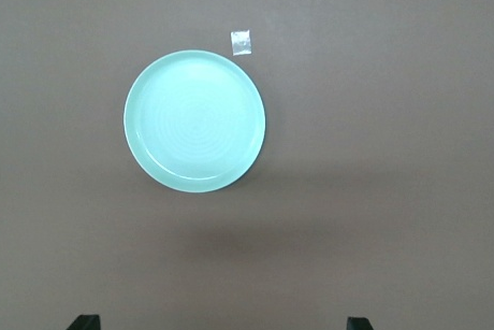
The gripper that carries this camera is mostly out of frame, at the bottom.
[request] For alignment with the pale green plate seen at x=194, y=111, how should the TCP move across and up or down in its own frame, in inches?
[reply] The gripper should go 2.6 inches to the left and 4.1 inches up.
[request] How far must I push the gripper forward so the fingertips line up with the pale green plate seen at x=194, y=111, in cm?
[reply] 40.0 centimetres ahead.
